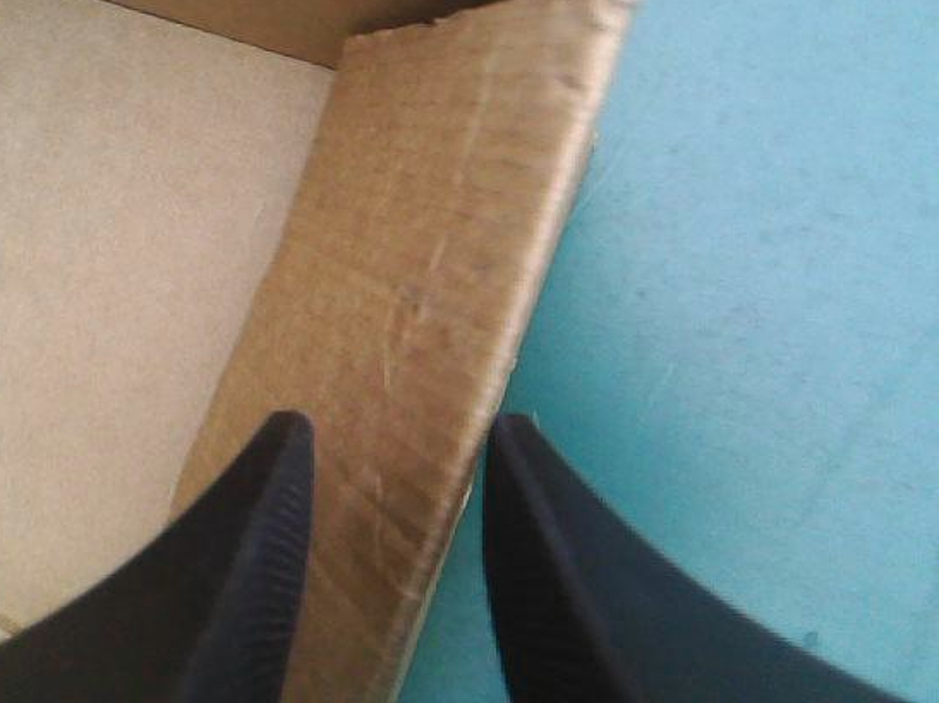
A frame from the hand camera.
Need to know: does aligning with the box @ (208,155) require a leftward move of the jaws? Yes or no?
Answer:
yes
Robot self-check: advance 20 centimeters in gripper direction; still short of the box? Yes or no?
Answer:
no
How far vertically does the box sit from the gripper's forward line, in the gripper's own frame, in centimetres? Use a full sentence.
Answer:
The up/down move of the end effector in its own frame that lines it up with the box is 1.7 centimeters up.
